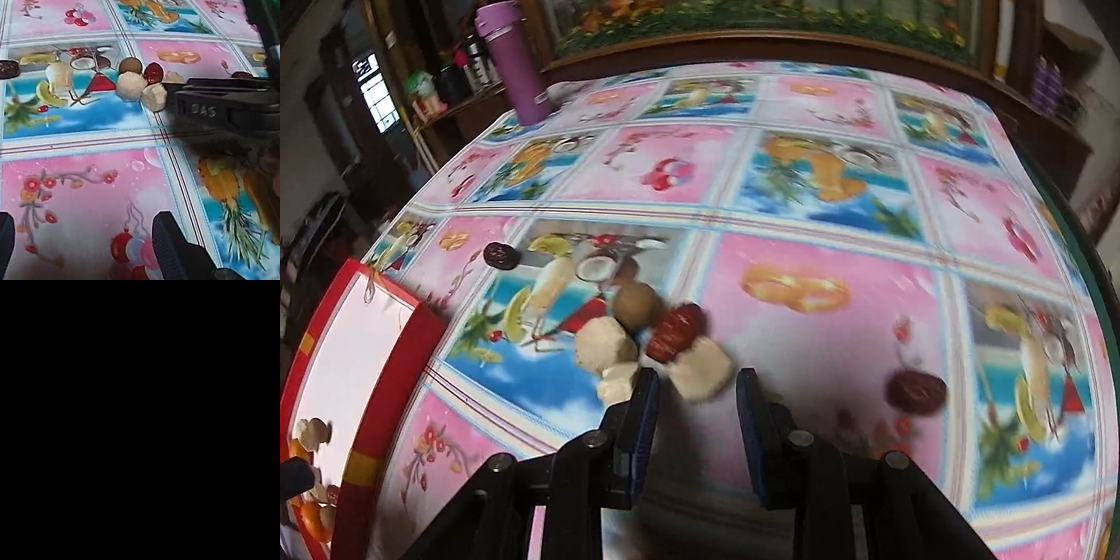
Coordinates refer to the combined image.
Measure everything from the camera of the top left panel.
(1) How far into the scene is the surface at (269, 22), counting from the camera?
Solution: I'd say 13.8 centimetres.
(2) checking depth order, the surface at (230, 43) or the surface at (156, 182) nearer the camera?
Solution: Going with the surface at (156, 182).
(3) The surface at (156, 176) is how far from the surface at (71, 136)?
Solution: 7.4 centimetres or so.
(4) In this photo, does the surface at (156, 176) lie less than 10 centimetres from the point the shot was taken from? Return a boolean.
Solution: false
